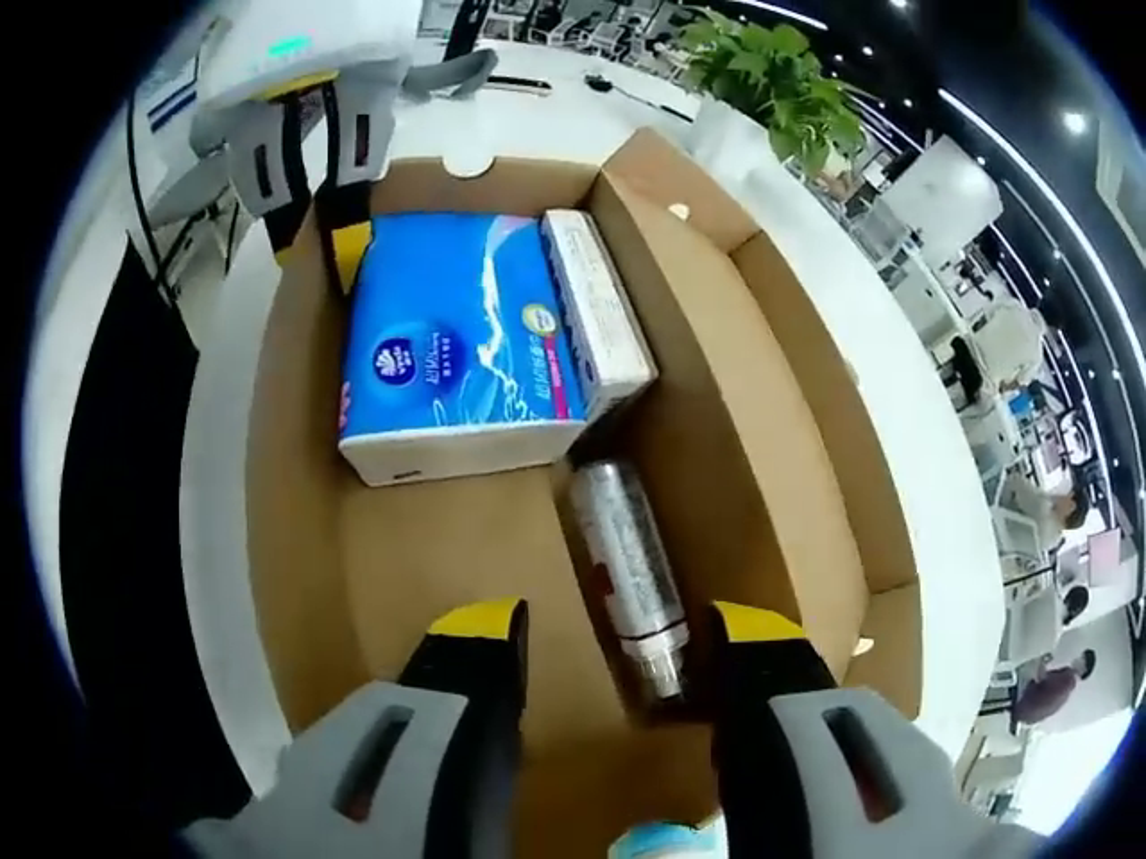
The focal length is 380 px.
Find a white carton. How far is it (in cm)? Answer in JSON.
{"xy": [611, 349], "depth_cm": 15.3}
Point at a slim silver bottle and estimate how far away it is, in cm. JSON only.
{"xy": [615, 514], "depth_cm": 16.1}
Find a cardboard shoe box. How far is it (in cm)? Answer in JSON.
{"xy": [758, 487], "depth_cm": 12.1}
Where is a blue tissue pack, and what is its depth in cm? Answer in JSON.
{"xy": [459, 376], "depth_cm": 12.9}
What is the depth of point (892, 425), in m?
0.385
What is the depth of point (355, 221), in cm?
12.4
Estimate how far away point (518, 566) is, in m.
0.166
